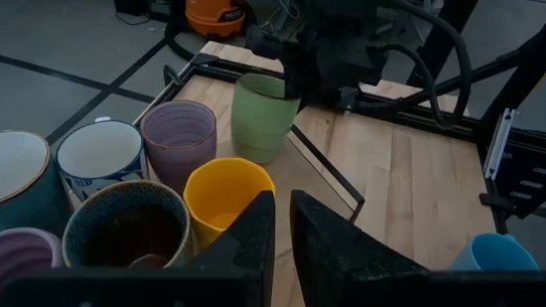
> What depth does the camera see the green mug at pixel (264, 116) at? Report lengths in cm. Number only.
40.3
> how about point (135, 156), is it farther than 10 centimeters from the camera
Yes.
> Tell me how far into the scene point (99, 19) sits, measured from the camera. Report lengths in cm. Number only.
304.0
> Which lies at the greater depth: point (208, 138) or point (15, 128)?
point (15, 128)
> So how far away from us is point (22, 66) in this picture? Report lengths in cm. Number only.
237.7
